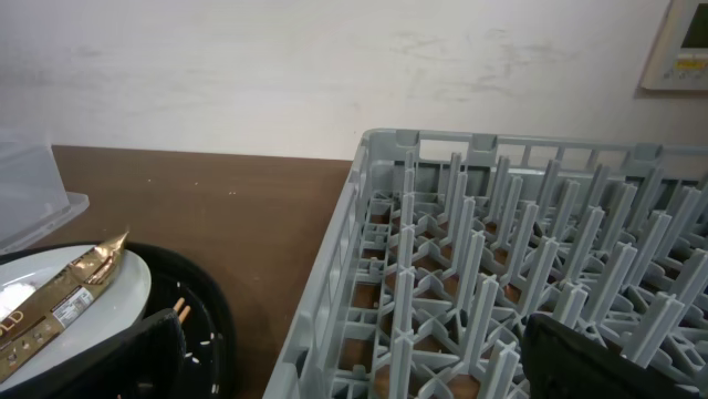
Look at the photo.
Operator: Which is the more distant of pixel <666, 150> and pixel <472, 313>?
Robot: Pixel <666, 150> is the more distant one.
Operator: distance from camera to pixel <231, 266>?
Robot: Depth: 390 millimetres.
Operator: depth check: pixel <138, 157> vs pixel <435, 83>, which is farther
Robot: It would be pixel <138, 157>.
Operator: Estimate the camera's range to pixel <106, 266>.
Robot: Pixel <106, 266> sits about 338 millimetres away.
